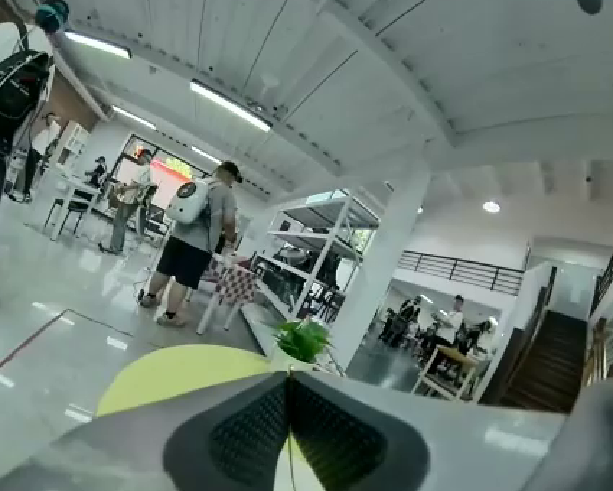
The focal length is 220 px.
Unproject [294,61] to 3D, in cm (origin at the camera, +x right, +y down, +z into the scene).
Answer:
(-6.6, -175.5, 174.6)

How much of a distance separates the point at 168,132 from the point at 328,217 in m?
3.895

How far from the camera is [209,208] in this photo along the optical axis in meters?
1.635

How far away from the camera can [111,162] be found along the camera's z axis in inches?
139.76

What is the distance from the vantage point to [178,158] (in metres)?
3.994

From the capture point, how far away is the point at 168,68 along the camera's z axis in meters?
2.032

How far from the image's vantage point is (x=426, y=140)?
79.62 inches

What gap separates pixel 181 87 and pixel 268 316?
3647 millimetres

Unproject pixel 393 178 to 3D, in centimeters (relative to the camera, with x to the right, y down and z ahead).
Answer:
(100.1, -77.4, 242.2)

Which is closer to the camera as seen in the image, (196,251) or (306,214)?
(196,251)

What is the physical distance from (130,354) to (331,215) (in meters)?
2.280

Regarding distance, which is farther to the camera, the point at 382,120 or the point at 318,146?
the point at 318,146

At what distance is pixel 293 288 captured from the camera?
225.3cm

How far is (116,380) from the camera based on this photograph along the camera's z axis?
22.2cm

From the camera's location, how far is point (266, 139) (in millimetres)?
3291

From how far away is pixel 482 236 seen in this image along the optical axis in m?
3.821

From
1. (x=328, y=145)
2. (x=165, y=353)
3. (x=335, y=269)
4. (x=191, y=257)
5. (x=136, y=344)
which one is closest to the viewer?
(x=165, y=353)

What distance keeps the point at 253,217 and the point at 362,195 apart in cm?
258.4

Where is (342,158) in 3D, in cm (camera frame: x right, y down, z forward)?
(52.6, -124.5, 302.0)

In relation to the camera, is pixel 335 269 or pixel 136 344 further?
pixel 335 269

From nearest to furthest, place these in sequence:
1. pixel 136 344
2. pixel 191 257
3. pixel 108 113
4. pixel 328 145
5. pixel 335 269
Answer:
pixel 136 344 < pixel 191 257 < pixel 335 269 < pixel 328 145 < pixel 108 113

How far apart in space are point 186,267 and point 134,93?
399.2 cm

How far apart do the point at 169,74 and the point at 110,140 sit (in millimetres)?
2714
